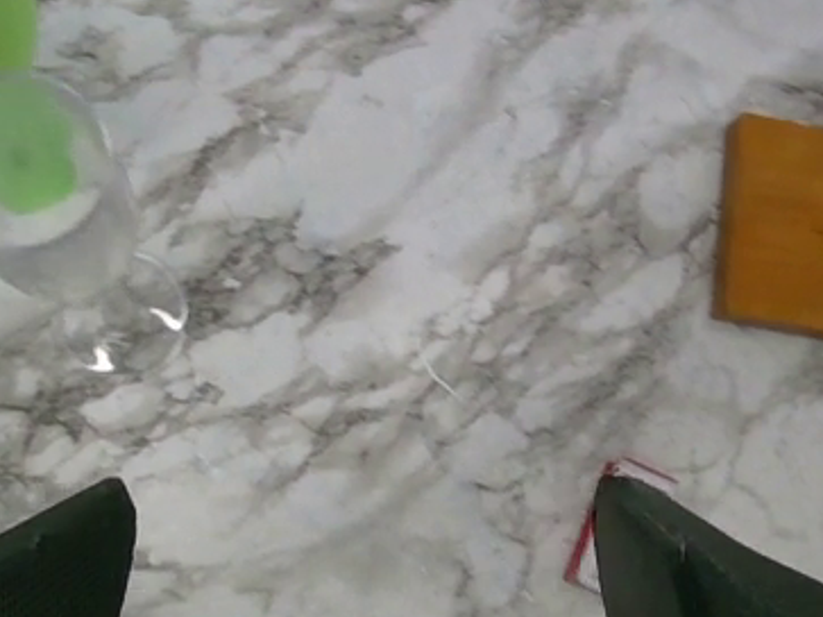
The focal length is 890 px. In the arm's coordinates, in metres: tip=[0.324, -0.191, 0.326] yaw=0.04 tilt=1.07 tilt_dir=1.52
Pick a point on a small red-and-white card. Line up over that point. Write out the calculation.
Small red-and-white card: at (577, 572)
Spot straight below the gripper: (284, 537)
Offset right in the picture ≈ 0.150 m
Offset up in the picture ≈ -0.019 m
Picture right, in the arm's axes = (cos(yaw), sin(yaw)) = (cos(0.04), sin(0.04)) = (0.999, 0.040)
Picture up, in the arm's axes = (-sin(yaw), cos(yaw)) = (-0.040, 0.999)
Move = offset right × picture right + offset up × picture up = 0.150 × (0.999, 0.040) + (-0.019) × (-0.040, 0.999) = (0.151, -0.013) m
Target = tip + move = (0.324, -0.191) + (0.151, -0.013) = (0.475, -0.204) m
Distance to move = √(0.151² + (-0.013)²) = 0.152 m
Lined up before the move (within 0.02 m)? 0.152 ≥ 0.02, so no
